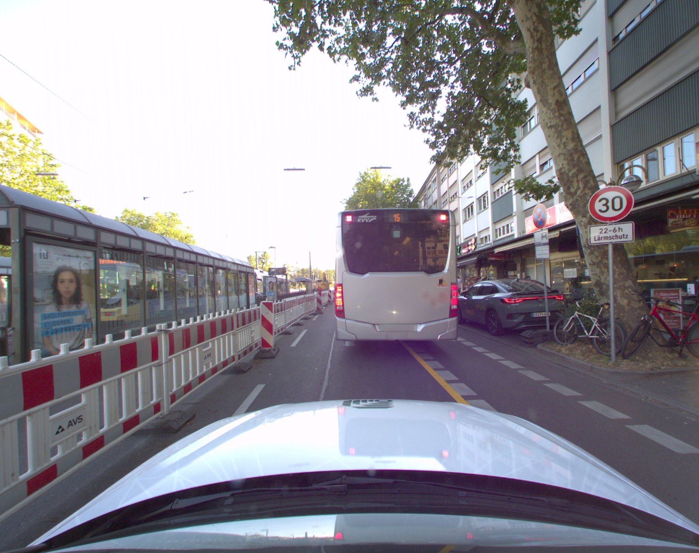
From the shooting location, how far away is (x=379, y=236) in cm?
620

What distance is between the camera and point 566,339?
655 cm

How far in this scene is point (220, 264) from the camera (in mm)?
12195

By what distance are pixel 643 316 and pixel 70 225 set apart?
386 inches

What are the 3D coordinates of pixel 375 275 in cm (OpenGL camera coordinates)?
(55, 2, -618)

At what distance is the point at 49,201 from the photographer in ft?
17.9

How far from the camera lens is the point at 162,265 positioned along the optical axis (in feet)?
36.8

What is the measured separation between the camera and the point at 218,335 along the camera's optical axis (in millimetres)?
5009

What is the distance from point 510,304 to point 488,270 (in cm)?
1697

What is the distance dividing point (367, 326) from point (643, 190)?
11.3 metres

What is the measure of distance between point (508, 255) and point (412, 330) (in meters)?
17.4

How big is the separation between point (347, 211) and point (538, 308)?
5606 mm

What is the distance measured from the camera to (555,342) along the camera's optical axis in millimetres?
6638

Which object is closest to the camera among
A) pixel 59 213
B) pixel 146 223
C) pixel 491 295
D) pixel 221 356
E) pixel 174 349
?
pixel 174 349

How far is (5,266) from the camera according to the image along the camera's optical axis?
42.4ft

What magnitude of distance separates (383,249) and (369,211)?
82cm

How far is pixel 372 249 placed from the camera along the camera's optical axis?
6200mm

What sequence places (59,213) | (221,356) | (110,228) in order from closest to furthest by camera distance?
1. (221,356)
2. (59,213)
3. (110,228)

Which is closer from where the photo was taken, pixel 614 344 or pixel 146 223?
pixel 614 344

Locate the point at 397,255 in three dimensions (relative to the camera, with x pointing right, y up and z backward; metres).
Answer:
(0.98, 0.41, -6.16)

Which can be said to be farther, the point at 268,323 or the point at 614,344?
the point at 268,323

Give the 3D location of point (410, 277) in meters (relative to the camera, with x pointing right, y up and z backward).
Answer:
(1.25, -0.03, -6.14)
